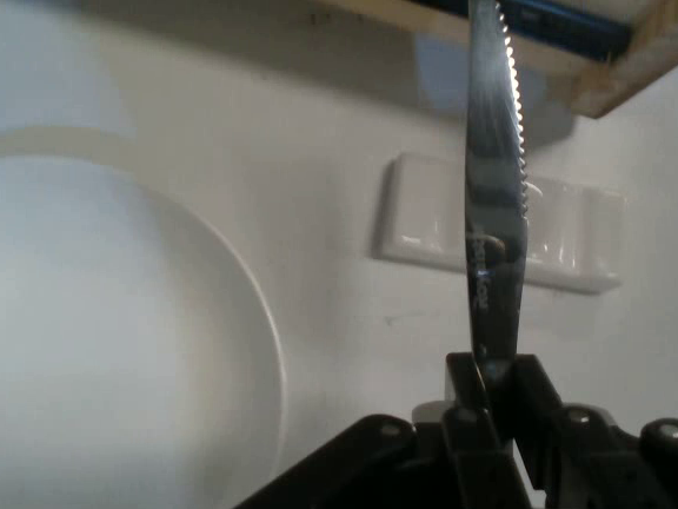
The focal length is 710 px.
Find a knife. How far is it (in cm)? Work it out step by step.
Pixel: (496, 177)
Endpoints: (465, 191), (525, 191)
Span in pixels = 525 - 465 = 60 px
Actual span: about 1.5 cm
Distance from the camera = focal length * actual span / span in pixels = 710 * 1.5 / 60 = 17.8 cm
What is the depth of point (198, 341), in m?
0.293
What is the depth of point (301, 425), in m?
0.301
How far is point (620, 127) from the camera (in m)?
0.328
